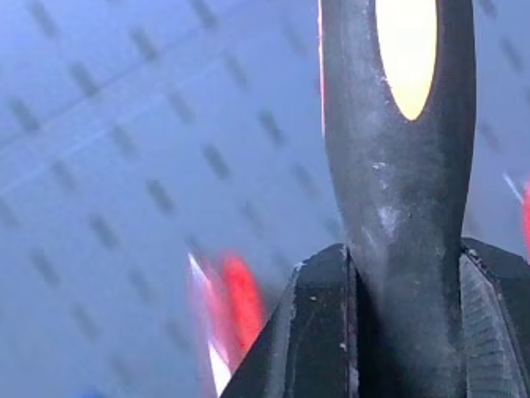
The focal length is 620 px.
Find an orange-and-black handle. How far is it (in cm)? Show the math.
Position in the image: (398, 63)
Edge pixels: (324, 128), (473, 123)
Apparent size = sqrt((473 - 324)^2 + (128 - 123)^2) = 149 px
Physical size: about 2.4 cm
Depth = focal length * physical size / apparent size = 620 * 2.4 / 149 = 10.0 cm
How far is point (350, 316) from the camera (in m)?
0.078
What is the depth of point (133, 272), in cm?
25.7
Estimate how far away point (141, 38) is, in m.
0.247
